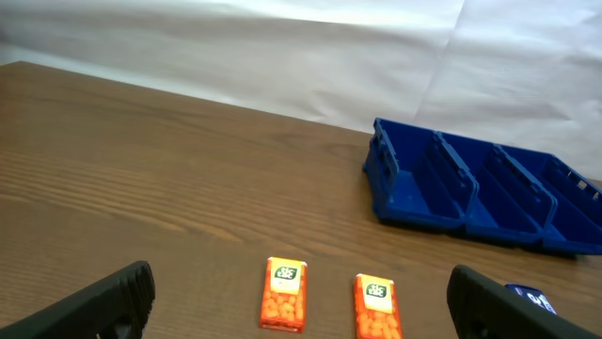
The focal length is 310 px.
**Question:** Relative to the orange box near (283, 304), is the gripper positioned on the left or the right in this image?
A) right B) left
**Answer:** A) right

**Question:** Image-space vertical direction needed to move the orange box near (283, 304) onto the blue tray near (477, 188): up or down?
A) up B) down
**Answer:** A) up

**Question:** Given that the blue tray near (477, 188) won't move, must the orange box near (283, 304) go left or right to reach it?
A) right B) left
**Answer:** A) right

